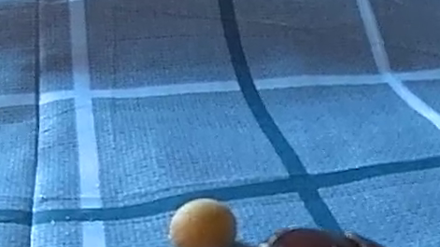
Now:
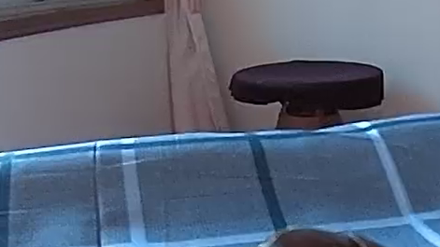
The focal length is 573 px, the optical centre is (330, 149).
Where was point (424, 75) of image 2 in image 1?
out of view
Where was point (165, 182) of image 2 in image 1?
[116, 21]
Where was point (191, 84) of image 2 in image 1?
out of view
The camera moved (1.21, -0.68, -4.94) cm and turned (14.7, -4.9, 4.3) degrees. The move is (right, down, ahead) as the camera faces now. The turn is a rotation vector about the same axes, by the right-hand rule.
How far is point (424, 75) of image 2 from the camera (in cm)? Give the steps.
In image 1: out of view, so can't triangulate
Depth by eye ≈ 255.1 cm
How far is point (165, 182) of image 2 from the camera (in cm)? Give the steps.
In image 1: (116, 21)
Lens distortion: too large to triangulate
Depth by eye ≈ 42.9 cm
